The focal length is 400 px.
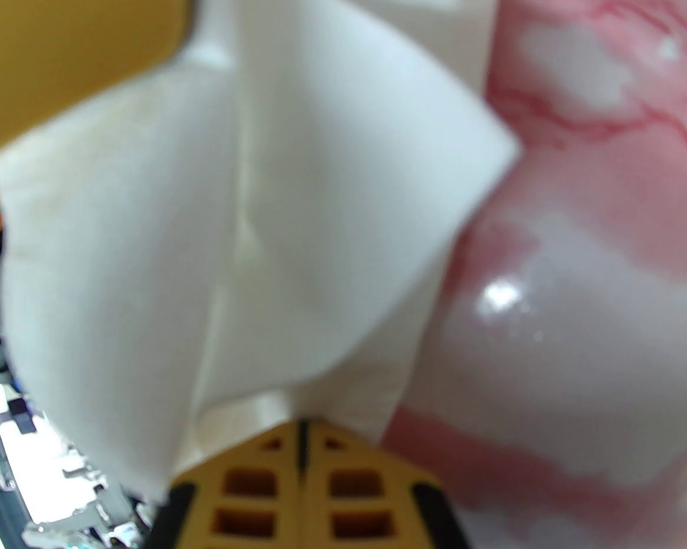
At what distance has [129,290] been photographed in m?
0.060

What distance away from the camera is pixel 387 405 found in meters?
0.083

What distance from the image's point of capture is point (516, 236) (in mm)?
57

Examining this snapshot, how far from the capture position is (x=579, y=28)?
0.039 m

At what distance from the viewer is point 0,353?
600 millimetres

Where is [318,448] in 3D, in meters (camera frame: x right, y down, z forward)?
(-0.005, 0.036, 0.076)

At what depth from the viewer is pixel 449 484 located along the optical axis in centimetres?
7.8

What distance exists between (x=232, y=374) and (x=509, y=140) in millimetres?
70

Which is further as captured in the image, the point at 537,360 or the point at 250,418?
the point at 250,418

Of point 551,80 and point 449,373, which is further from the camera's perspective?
point 449,373

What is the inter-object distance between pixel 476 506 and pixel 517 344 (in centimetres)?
4.3

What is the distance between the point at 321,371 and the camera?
0.263ft

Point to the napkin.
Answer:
(248, 230)

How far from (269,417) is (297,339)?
0.026 metres

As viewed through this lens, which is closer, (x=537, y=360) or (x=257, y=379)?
(x=537, y=360)

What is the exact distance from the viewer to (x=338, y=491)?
0.072m

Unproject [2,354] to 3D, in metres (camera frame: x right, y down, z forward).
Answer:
(-0.753, 0.201, 0.603)
